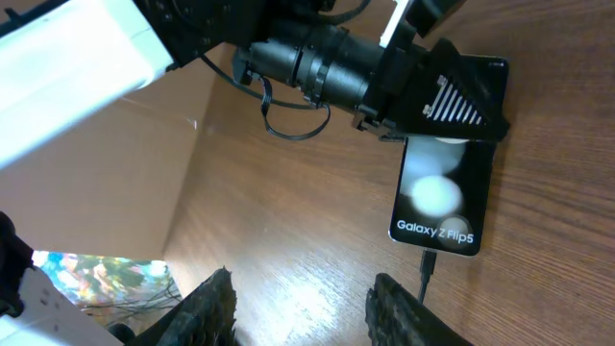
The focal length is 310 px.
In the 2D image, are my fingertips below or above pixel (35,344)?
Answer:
The fingertips appear above pixel (35,344) in the 2D image.
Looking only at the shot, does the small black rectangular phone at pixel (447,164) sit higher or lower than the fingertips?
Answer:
The small black rectangular phone at pixel (447,164) is higher in the shot.
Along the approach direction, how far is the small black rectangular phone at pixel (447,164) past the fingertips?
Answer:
About 171 mm along the axis.
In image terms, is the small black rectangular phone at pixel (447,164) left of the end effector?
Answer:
no
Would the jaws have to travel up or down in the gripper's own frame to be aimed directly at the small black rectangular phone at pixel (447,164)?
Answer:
Move the gripper down.
